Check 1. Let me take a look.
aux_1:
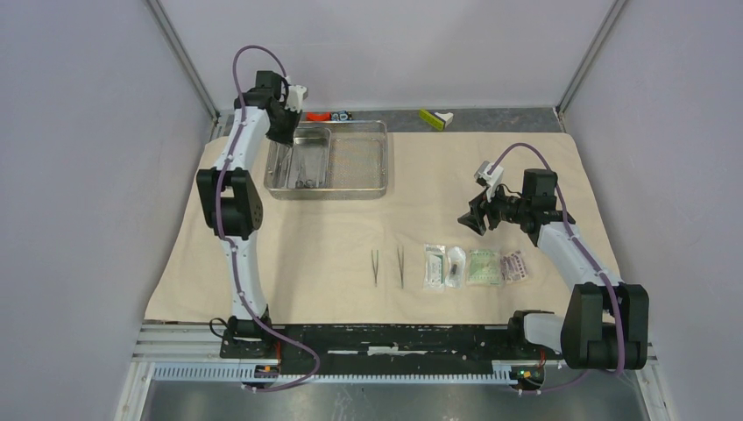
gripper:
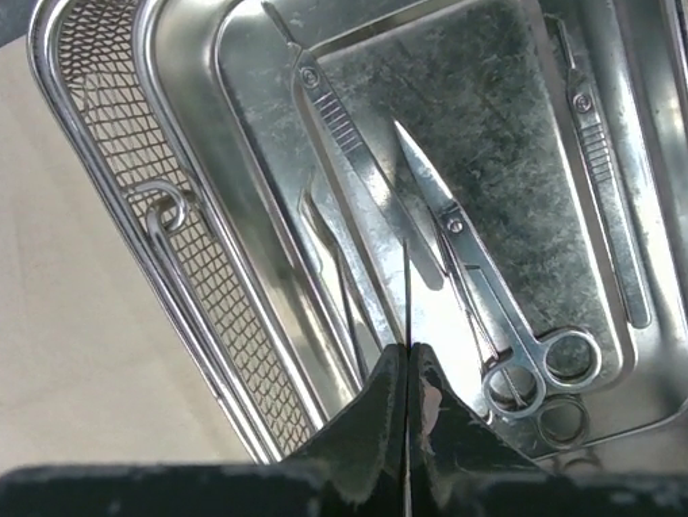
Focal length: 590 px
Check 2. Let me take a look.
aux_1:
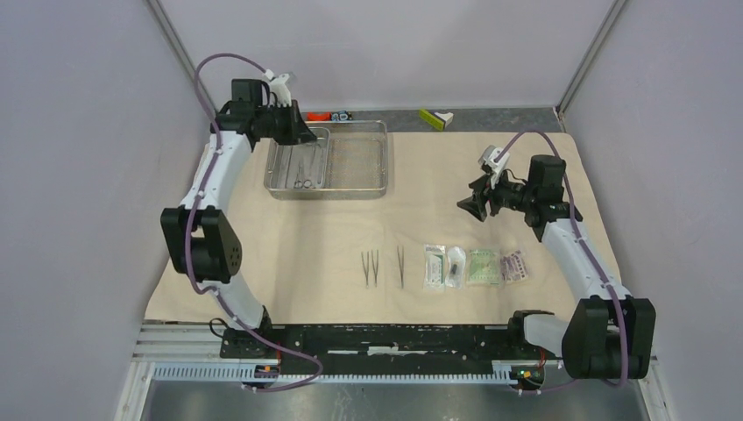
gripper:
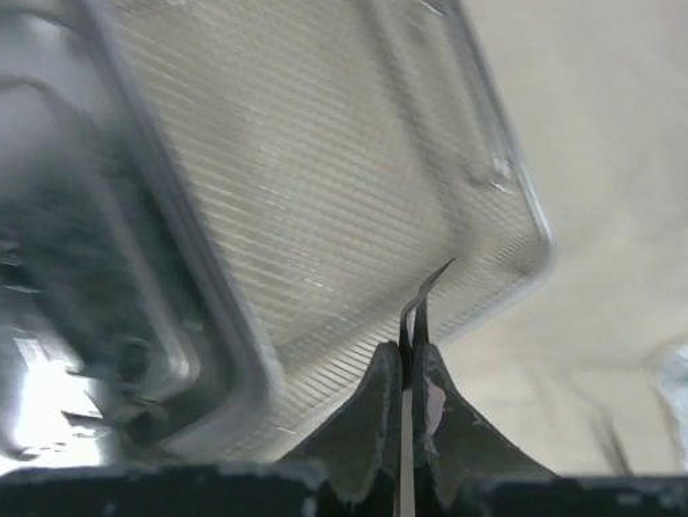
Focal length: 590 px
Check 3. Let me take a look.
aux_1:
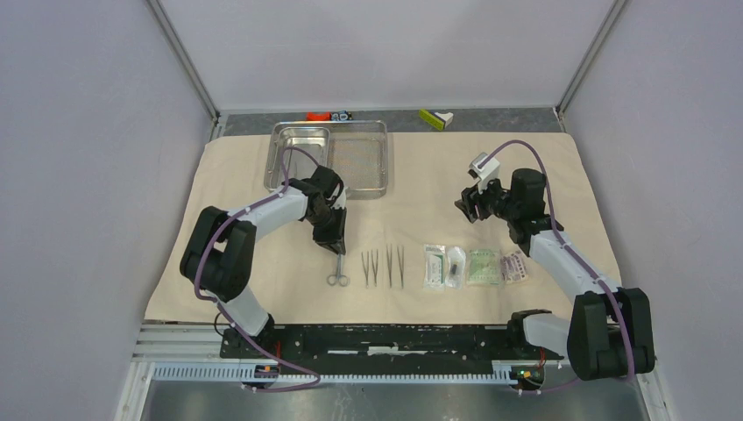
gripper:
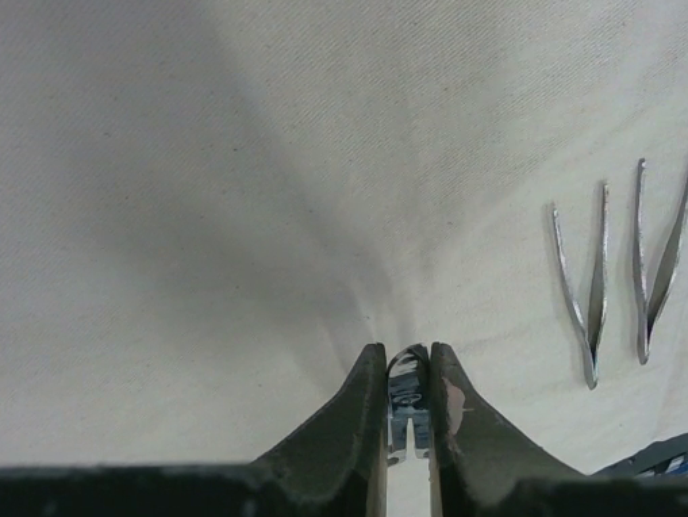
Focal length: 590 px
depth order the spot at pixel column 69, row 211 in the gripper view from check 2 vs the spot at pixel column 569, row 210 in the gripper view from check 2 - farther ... the spot at pixel column 569, row 210 in the gripper view from check 2
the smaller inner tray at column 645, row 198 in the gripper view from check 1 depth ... 21.8 centimeters
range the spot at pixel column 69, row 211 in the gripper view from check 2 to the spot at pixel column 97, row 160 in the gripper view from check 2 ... 3.0 centimeters
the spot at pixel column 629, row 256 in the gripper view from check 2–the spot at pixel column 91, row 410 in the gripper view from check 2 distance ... 39.4 centimeters
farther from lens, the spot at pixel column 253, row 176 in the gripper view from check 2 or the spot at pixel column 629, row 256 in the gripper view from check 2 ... the spot at pixel column 629, row 256 in the gripper view from check 2
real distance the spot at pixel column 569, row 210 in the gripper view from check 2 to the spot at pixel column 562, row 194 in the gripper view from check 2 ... 1.4 centimeters
